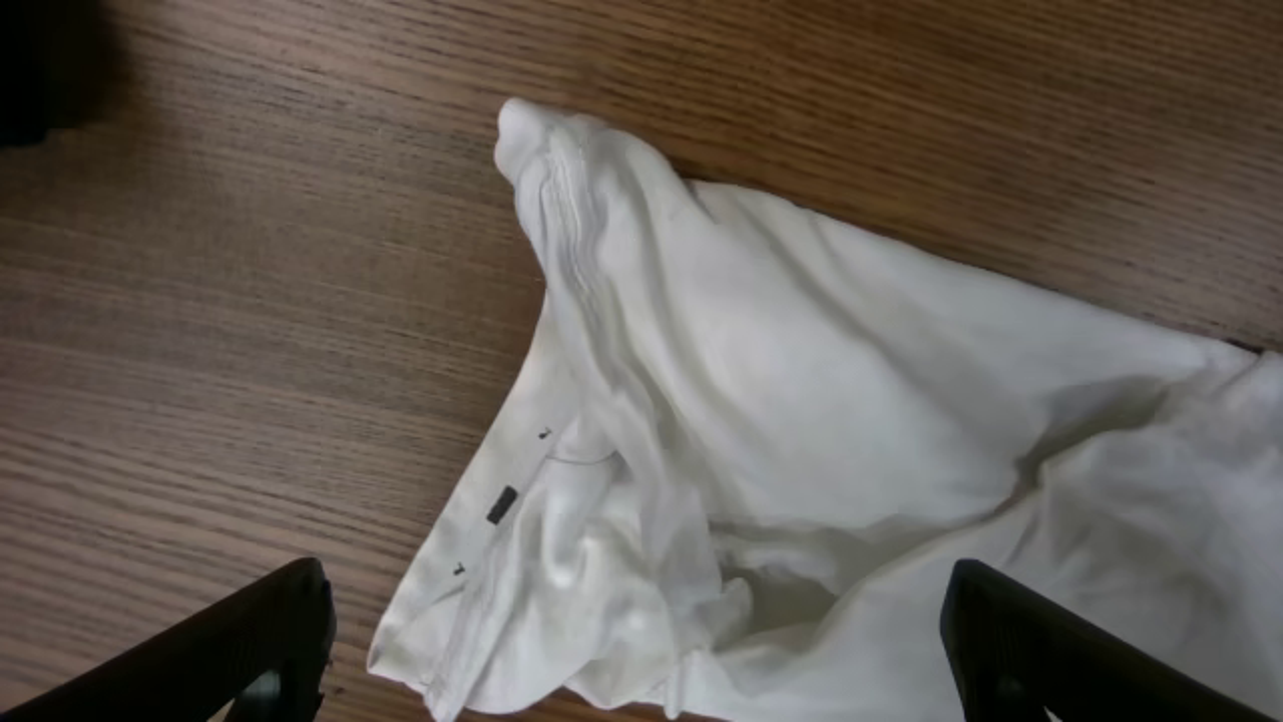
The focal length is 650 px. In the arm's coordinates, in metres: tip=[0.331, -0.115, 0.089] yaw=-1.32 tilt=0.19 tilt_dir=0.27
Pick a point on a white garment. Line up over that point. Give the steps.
White garment: at (816, 414)
Where the gripper would land: (640, 408)
Error right in the picture ≈ 0.048 m
Error up in the picture ≈ -0.003 m
Picture right, in the arm's axes = (cos(yaw), sin(yaw)) = (cos(-1.32), sin(-1.32)) = (0.248, -0.969)
Picture up, in the arm's axes = (-sin(yaw), cos(yaw)) = (0.969, 0.248)
Move = error right × picture right + error up × picture up = 0.048 × (0.248, -0.969) + (-0.003) × (0.969, 0.248) = (0.009, -0.047) m
Goal = tip + move = (0.331, -0.115) + (0.009, -0.047) = (0.340, -0.162) m
Distance to move = √(0.009² + (-0.047)²) = 0.048 m
Lined up before the move (within 0.02 m)? 0.048 ≥ 0.02, so no
